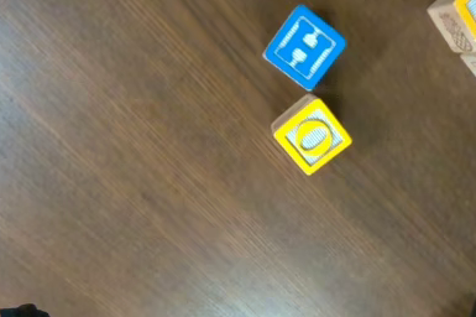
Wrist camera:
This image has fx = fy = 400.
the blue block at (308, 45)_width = 2.9 cm
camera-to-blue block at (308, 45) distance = 19.5 cm
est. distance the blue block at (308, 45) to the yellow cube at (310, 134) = 4.4 cm
